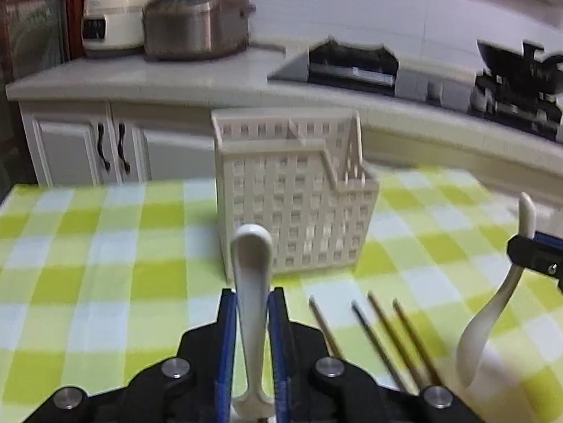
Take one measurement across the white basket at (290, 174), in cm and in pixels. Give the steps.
True size ≈ 16.1 cm
Edges: (292, 109), (302, 270)
Size in the image = √((302 − 292)² + (270 − 109)²) = 161 px
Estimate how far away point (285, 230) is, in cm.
31.9
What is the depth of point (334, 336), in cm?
29.6
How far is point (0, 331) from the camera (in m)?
0.27
